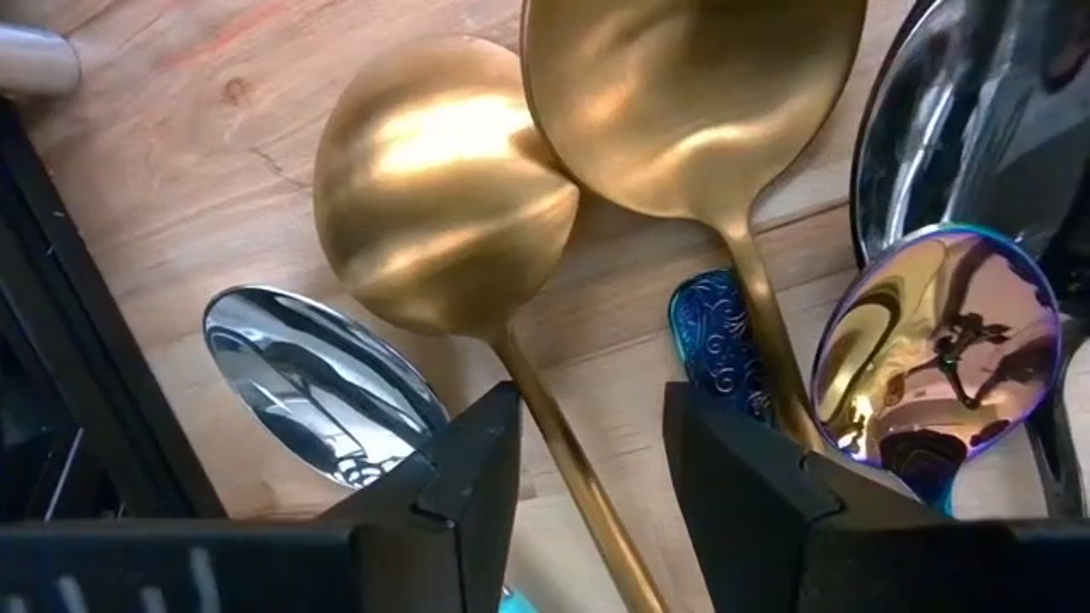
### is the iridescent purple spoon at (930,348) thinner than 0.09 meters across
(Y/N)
Y

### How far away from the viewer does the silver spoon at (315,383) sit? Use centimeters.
~11.5 centimeters

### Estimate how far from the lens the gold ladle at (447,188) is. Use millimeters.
~89 millimeters

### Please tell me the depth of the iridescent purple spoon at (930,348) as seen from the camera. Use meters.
~0.089 meters

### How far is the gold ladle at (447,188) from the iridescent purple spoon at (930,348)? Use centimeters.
~8.3 centimeters

